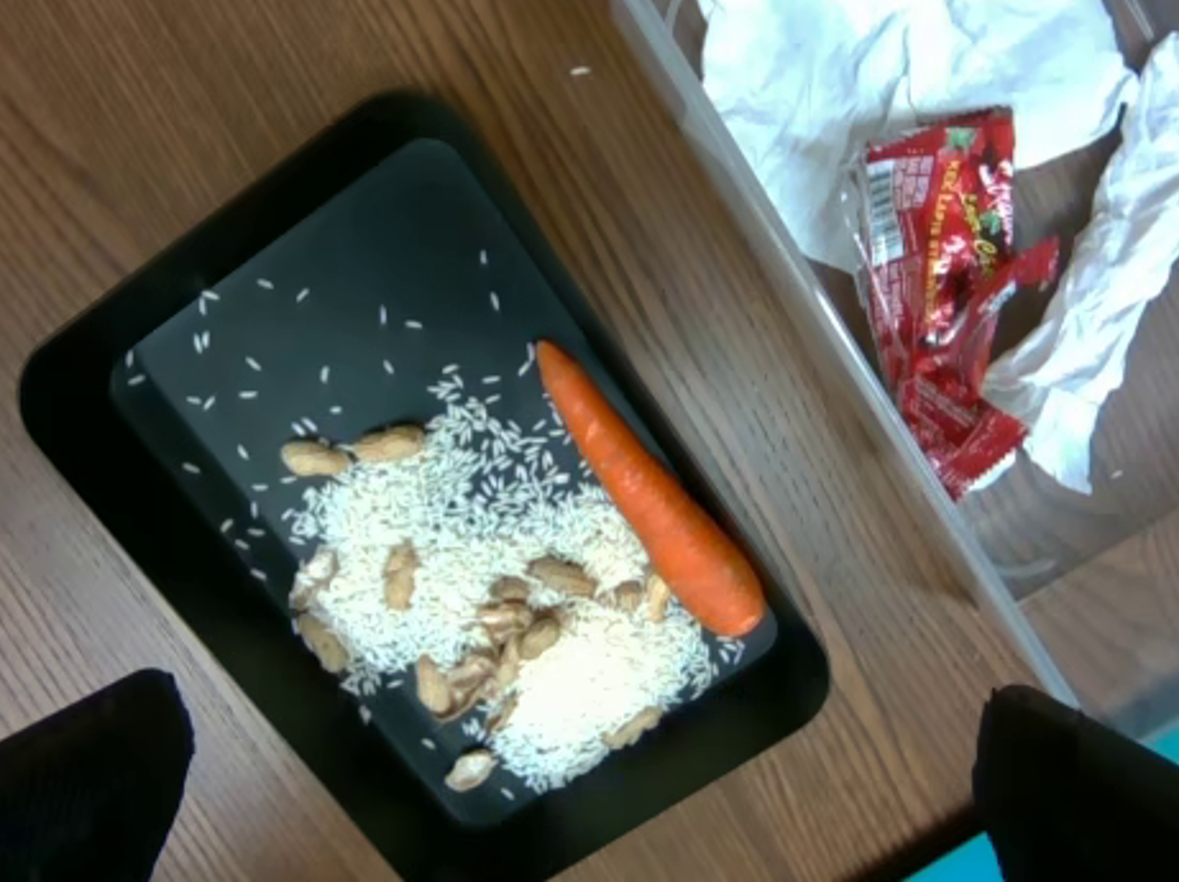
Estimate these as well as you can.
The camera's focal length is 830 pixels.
> Length of the orange carrot (inches)? Use a full sentence.
From one end to the other, the orange carrot is roughly 4.9 in.
> how wide would u say the orange carrot is
In inches, please. Use a full sentence.
The orange carrot is approximately 0.9 in in width.
> How far away does the shiny red wrapper sit from the point where this was shot (inches)? Use a full sentence.
The shiny red wrapper appears at a camera distance of 11.6 in.
